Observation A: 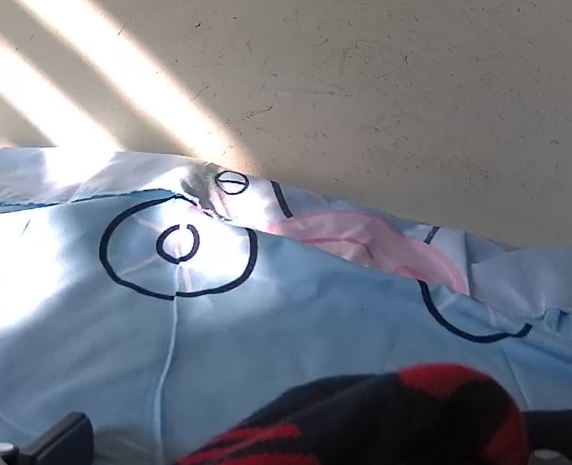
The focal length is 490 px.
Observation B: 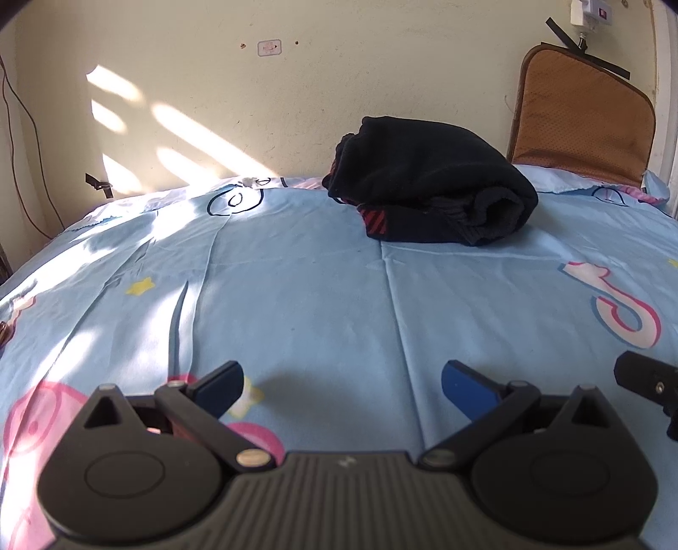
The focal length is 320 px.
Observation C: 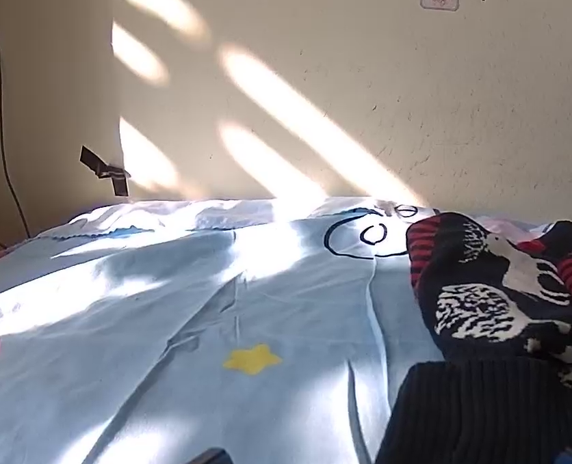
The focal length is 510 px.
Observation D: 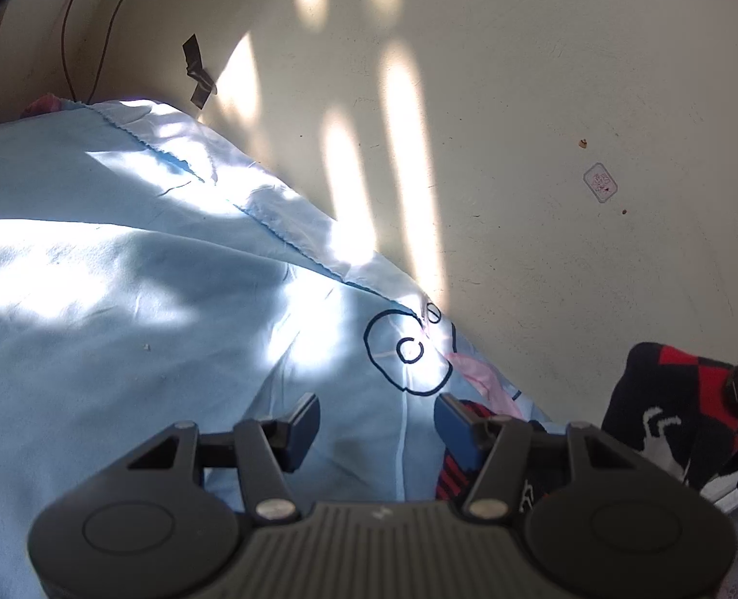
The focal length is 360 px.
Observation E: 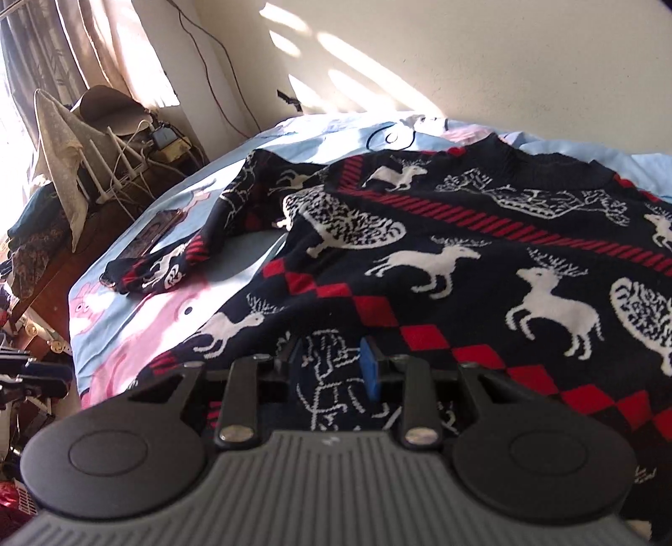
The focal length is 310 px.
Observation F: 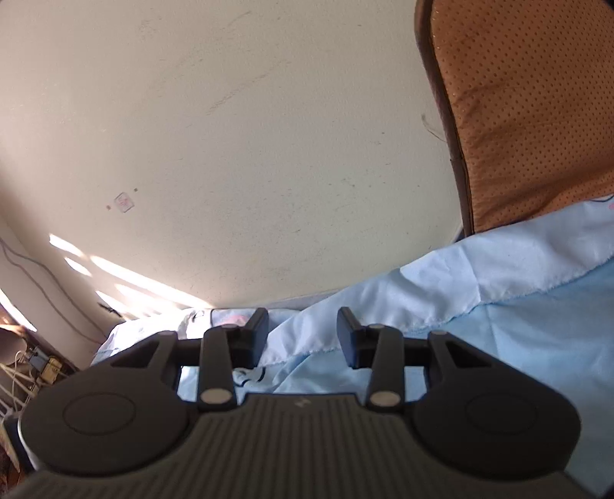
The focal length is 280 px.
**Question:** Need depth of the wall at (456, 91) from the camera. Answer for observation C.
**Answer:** 44.4 centimeters

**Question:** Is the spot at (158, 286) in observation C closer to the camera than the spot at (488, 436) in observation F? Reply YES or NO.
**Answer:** NO

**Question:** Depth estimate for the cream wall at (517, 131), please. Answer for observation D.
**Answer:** 26.3 centimeters

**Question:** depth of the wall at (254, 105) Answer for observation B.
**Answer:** 39.2 centimeters

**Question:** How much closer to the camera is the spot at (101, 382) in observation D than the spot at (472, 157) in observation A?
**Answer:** 20.6 centimeters

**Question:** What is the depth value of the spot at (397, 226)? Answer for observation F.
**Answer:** 26.6 centimeters

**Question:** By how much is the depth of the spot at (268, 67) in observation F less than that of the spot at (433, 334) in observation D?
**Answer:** 14.0 centimeters

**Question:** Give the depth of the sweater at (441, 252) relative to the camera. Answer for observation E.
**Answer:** 20.9 centimeters

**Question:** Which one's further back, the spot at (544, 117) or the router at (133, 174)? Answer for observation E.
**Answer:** the router at (133, 174)

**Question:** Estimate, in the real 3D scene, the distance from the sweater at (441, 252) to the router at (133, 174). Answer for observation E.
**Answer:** 77.4 centimeters

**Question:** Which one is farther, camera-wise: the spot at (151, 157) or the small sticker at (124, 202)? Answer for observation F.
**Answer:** the small sticker at (124, 202)

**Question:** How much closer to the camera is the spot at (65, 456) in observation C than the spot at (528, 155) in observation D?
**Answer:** 8.5 centimeters

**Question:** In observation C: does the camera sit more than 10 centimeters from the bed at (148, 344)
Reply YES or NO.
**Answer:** YES

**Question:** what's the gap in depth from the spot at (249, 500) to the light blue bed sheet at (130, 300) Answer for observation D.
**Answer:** 9.1 centimeters

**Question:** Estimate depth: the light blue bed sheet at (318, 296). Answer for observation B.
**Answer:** 21.4 centimeters

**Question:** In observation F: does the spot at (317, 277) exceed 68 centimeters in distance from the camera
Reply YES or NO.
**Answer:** NO

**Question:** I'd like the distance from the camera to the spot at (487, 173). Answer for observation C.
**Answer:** 45.9 centimeters

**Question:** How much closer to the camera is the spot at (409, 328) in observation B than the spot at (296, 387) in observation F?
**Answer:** 5.7 centimeters

